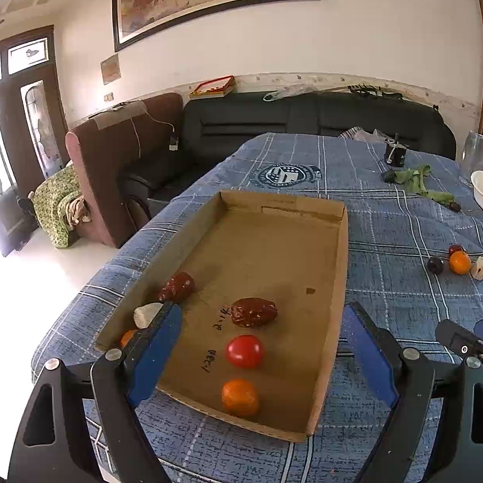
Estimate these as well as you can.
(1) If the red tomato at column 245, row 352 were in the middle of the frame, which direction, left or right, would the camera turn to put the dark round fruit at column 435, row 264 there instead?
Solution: right
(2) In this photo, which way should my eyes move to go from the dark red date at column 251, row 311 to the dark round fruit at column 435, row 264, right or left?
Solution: right
